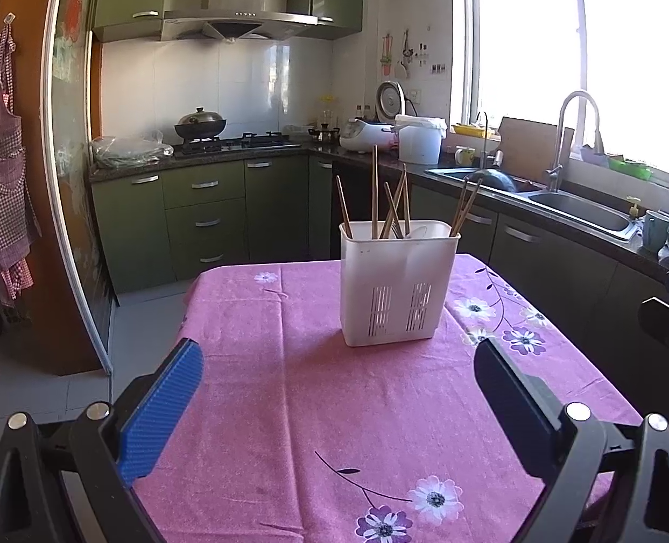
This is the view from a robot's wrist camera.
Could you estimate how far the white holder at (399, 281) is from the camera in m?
0.39 m
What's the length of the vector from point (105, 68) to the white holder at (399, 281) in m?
2.26 m
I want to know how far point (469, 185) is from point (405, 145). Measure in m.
0.48 m
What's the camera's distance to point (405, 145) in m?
1.40 m
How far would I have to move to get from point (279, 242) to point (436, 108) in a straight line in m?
1.24 m
